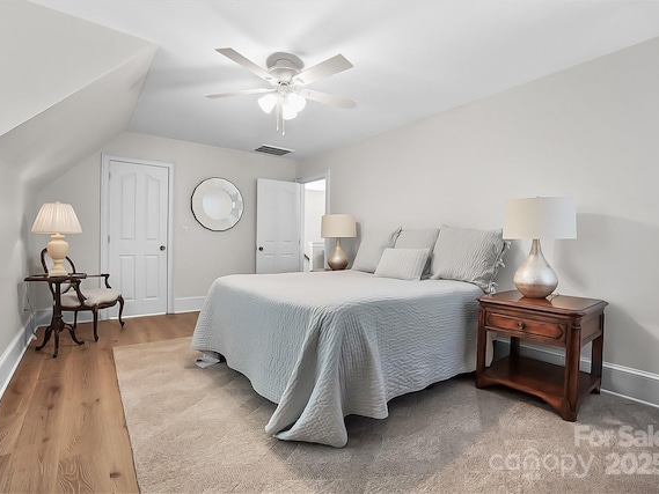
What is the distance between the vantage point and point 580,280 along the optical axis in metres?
2.53

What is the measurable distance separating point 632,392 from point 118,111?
4.50 meters

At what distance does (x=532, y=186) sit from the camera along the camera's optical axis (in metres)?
2.81

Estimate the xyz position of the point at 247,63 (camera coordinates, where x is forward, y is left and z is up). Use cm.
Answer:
(210, 49, 110)

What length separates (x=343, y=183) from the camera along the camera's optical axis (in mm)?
4703

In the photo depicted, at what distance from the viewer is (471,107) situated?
3.22 meters

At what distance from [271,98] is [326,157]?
2.57m

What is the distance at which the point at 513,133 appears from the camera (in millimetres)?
2927

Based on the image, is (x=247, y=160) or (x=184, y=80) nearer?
(x=184, y=80)

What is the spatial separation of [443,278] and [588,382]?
3.73ft

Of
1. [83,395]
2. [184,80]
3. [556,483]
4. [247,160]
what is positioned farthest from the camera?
[247,160]

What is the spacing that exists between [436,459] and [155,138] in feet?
14.9

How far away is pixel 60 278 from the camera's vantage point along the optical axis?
3041mm

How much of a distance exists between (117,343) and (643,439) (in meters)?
3.89

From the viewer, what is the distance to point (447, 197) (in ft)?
11.3

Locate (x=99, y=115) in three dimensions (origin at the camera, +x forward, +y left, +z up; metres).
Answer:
(2.88, 1.91, 1.09)

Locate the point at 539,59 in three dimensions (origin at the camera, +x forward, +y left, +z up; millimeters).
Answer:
(2467, -1451, 1300)

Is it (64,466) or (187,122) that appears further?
(187,122)

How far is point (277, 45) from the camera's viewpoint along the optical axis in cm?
227

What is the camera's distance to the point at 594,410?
2143 millimetres

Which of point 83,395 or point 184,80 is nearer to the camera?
point 83,395

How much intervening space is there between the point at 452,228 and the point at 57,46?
3.04 m

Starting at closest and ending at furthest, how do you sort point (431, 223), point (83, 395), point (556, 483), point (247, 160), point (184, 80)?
point (556, 483) < point (83, 395) < point (184, 80) < point (431, 223) < point (247, 160)
